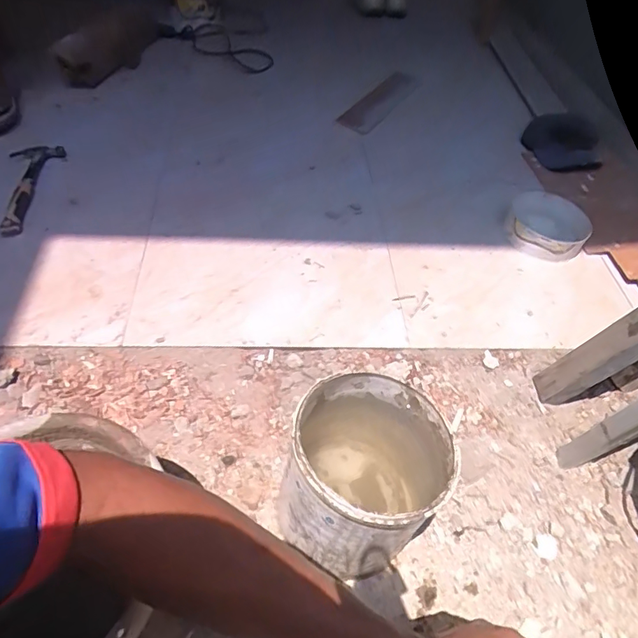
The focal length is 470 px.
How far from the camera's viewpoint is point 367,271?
0.920m

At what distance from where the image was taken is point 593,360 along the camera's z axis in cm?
70.8

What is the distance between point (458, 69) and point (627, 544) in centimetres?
132.0

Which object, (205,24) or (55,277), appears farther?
(205,24)

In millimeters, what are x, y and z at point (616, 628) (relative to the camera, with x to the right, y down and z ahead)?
(360, 374, 563)

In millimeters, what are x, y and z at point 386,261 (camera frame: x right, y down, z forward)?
(136, -116, 933)

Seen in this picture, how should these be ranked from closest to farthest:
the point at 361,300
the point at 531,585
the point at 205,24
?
the point at 531,585 → the point at 361,300 → the point at 205,24

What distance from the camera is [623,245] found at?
1002mm

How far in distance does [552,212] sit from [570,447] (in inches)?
21.42

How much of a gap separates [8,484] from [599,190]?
1.223 m

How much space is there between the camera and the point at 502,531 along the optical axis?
2.058 ft

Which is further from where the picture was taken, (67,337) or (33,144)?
(33,144)

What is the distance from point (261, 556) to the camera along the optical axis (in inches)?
10.93

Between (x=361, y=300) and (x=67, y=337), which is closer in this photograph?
(x=67, y=337)

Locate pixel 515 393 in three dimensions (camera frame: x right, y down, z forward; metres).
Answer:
(0.332, 0.126, 0.785)

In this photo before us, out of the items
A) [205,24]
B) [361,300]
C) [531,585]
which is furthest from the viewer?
[205,24]

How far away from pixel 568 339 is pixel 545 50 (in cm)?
96.6

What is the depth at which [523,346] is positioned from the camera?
2.805 ft

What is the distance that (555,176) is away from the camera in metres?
1.122

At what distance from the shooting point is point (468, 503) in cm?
64.9

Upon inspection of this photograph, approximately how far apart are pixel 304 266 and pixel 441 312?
0.911 ft

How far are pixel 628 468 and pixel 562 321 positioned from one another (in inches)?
11.18

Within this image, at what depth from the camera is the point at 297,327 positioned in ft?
2.689
